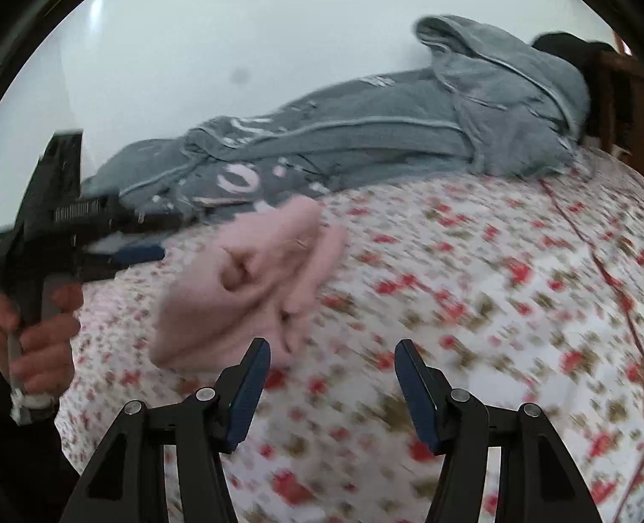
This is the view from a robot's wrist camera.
Weighing the spot at (x=428, y=245) against the spot at (x=319, y=417) for camera distance, the nearer is the spot at (x=319, y=417).
The camera sees the spot at (x=251, y=60) at a depth of 24.6 inches.
From the viewpoint, the spot at (x=344, y=103) is farther than the spot at (x=391, y=460) by approximately 13.9 inches.
